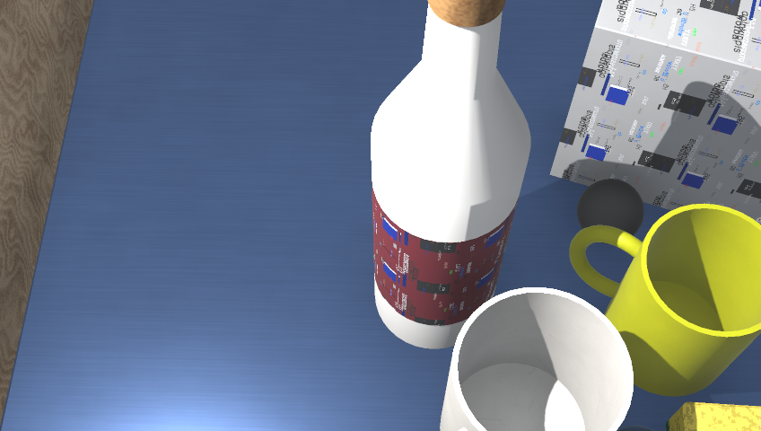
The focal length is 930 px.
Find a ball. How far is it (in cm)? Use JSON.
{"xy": [611, 206], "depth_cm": 58.8}
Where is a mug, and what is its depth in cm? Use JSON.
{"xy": [693, 283], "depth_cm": 59.4}
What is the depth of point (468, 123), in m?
0.396
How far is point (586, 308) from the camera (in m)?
0.478
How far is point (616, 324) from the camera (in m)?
0.556
